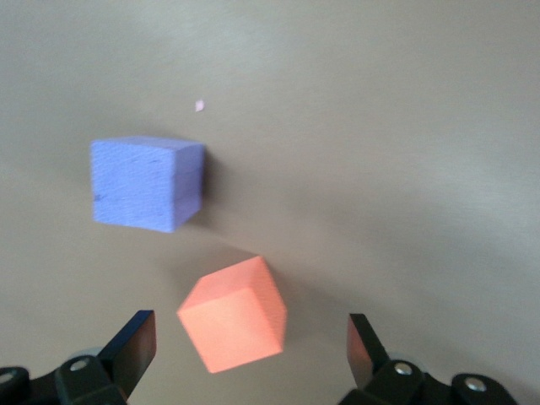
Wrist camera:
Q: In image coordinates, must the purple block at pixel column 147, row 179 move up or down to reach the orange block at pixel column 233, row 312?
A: Down.
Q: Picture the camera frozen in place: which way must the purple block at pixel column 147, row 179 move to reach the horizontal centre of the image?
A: Right.
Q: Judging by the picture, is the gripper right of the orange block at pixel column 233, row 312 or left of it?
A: Right.
